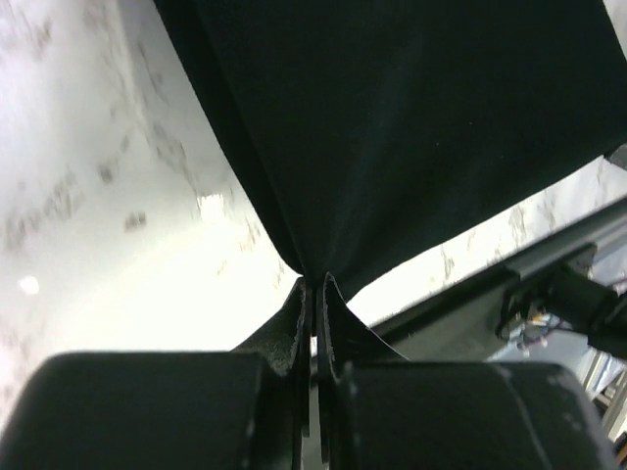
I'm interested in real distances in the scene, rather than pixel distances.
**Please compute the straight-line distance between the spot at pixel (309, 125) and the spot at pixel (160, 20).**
I'd say 7.8 centimetres.

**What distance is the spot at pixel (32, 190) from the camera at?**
Estimated at 15.2 centimetres.

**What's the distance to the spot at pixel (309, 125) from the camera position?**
19.3 centimetres from the camera.

